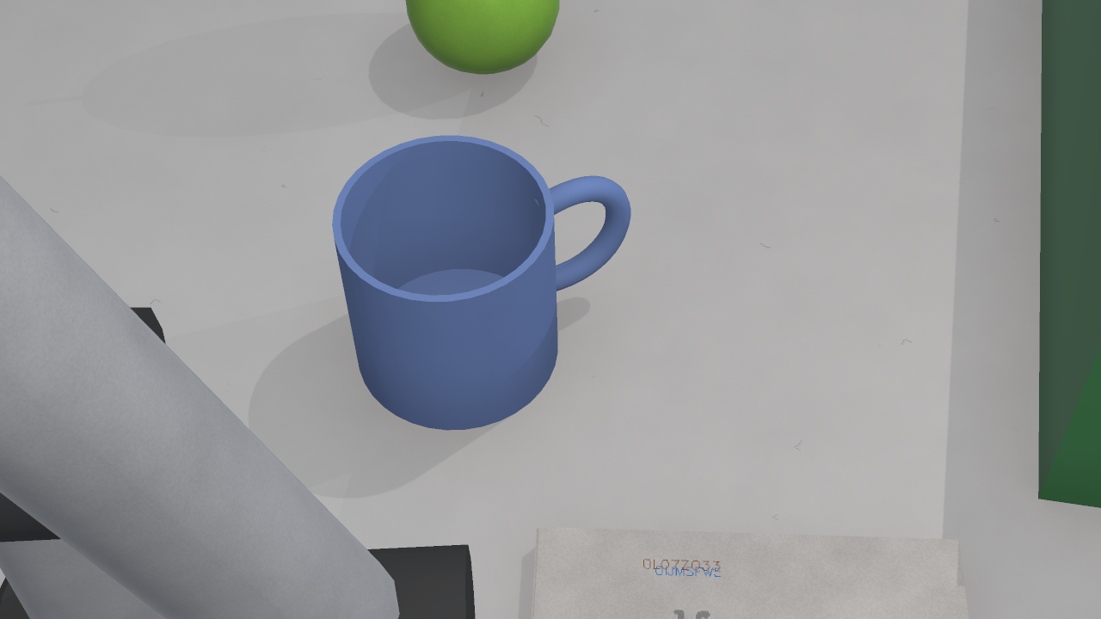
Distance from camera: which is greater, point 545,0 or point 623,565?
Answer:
point 545,0
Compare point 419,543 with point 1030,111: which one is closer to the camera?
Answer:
point 419,543
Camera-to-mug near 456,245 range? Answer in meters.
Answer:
0.67 m
